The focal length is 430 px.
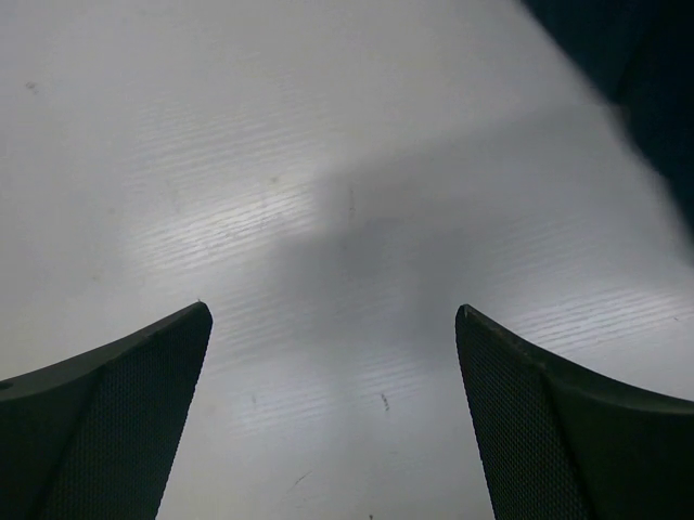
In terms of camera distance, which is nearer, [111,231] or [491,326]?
[491,326]

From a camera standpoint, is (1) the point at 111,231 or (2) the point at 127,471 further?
(1) the point at 111,231

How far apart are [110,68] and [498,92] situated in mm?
229

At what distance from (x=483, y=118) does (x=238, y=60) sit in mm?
149

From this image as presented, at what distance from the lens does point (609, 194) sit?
10.39 inches

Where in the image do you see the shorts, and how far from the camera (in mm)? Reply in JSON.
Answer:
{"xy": [651, 65], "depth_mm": 254}

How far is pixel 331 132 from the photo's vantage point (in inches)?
10.00

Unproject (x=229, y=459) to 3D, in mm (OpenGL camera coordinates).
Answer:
(-78, -130, -281)

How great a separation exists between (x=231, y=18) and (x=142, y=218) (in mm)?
128

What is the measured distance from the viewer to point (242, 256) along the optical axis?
26.3 centimetres

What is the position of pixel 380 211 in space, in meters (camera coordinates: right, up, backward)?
(0.020, 0.032, -0.261)

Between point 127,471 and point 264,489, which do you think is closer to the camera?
point 127,471

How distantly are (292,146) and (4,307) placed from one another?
20.5 cm

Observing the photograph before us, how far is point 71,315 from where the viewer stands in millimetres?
264

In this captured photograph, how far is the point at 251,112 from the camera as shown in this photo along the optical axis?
25.1 centimetres

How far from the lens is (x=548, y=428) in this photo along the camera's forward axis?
0.082m

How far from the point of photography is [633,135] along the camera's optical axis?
0.260m

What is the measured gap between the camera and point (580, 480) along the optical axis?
7.1cm
